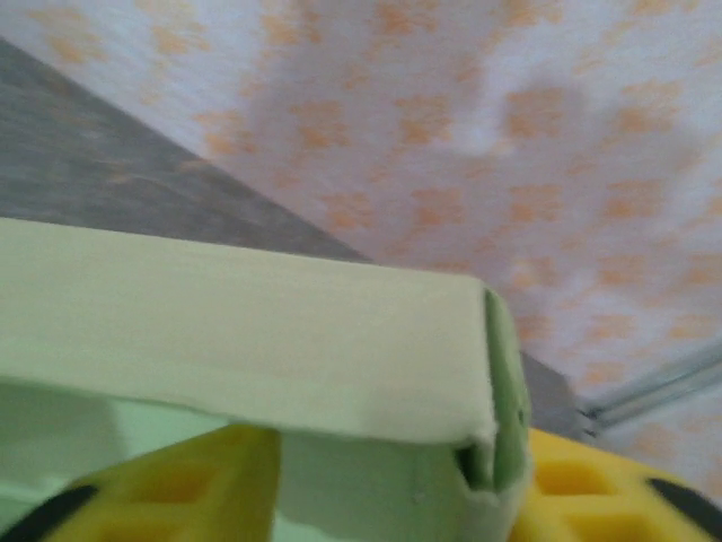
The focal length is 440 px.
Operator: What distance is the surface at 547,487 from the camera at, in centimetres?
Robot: 7.2 cm
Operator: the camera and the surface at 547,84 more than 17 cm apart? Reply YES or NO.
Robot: YES
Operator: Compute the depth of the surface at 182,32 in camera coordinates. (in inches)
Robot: 14.2 in
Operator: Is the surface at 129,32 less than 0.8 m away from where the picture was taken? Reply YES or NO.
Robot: YES
